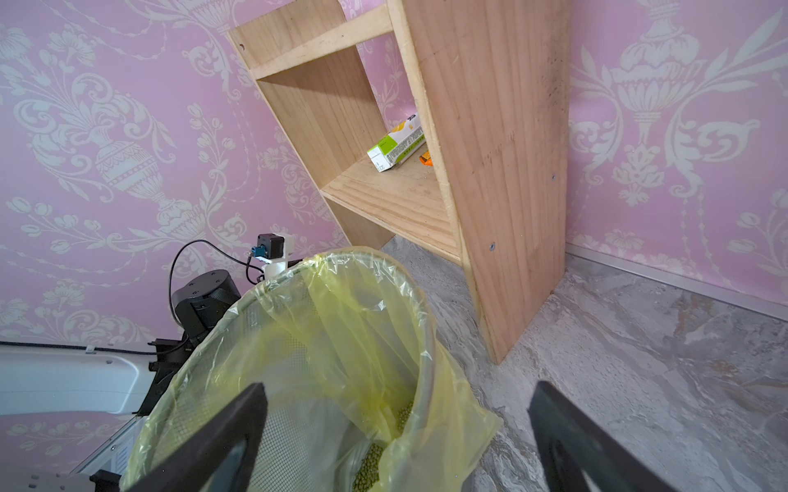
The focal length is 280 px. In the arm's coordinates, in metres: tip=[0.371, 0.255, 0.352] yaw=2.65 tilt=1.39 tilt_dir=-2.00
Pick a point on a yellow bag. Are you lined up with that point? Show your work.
Yellow bag: pixel (329, 333)
Spot straight below the gripper: (450, 478)
Error right in the picture ≈ -0.135 m
Error up in the picture ≈ 0.152 m
Picture right, in the arm's axes = (cos(yaw), sin(yaw)) = (cos(2.65), sin(2.65)) = (-0.882, 0.472)
Picture up, in the arm's axes = (-sin(yaw), cos(yaw)) = (-0.472, -0.882)
Move = error right × picture right + error up × picture up = -0.135 × (-0.882, 0.472) + 0.152 × (-0.472, -0.882) = (0.047, -0.198) m
Target = tip + move = (0.371, 0.255) + (0.047, -0.198) = (0.418, 0.057) m
Distance to move = √(0.047² + (-0.198)²) = 0.204 m
Lined up (within 0.02 m)? 0.204 ≥ 0.02, so no
